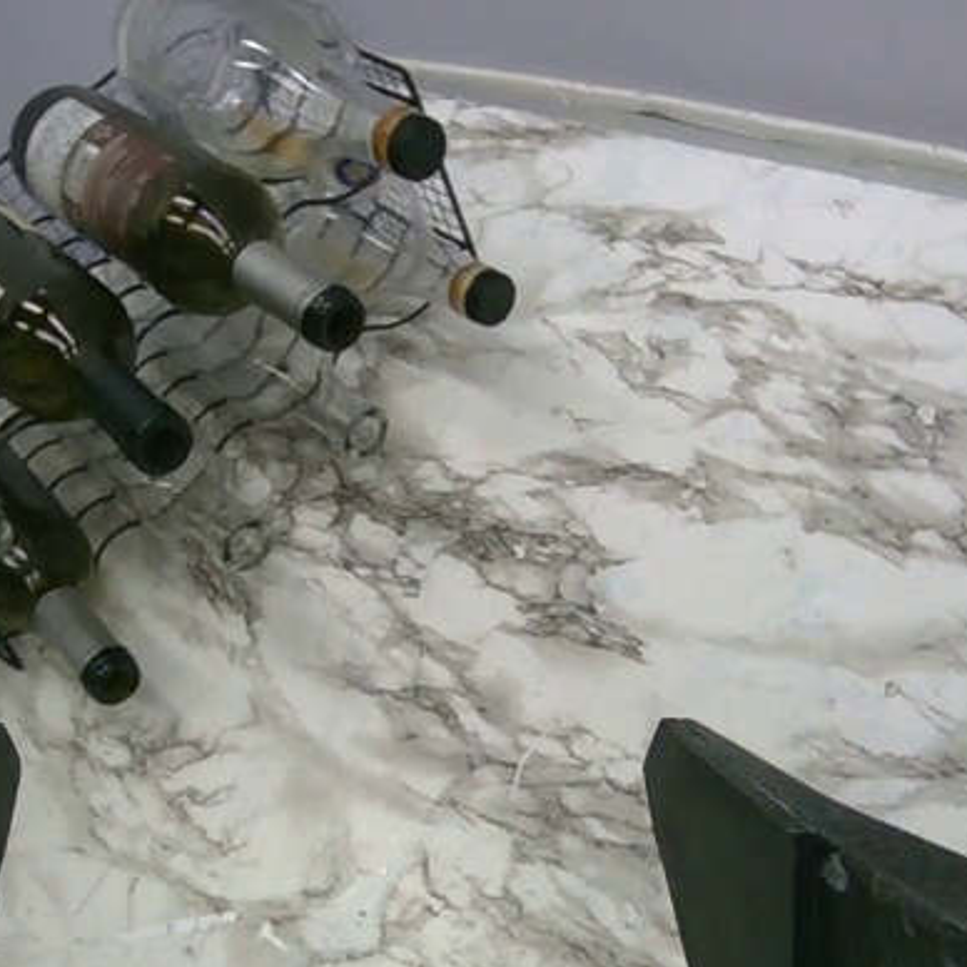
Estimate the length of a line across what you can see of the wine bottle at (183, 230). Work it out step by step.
Real span ≈ 6.7 cm
Edge pixels: (147, 278), (232, 167)
Span in the image = √((232 - 147)² + (278 - 167)²) = 140 px
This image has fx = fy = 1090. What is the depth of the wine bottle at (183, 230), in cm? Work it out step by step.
Depth = focal length × real span / span in the image = 1090 × 6.7 / 140 = 52.2 cm
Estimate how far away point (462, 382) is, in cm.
62.9
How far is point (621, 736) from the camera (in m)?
0.481
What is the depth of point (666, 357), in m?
0.590
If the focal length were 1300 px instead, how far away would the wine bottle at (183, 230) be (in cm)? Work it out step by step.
Depth = focal length × real span / span in the image = 1300 × 6.7 / 140 = 62.2 cm
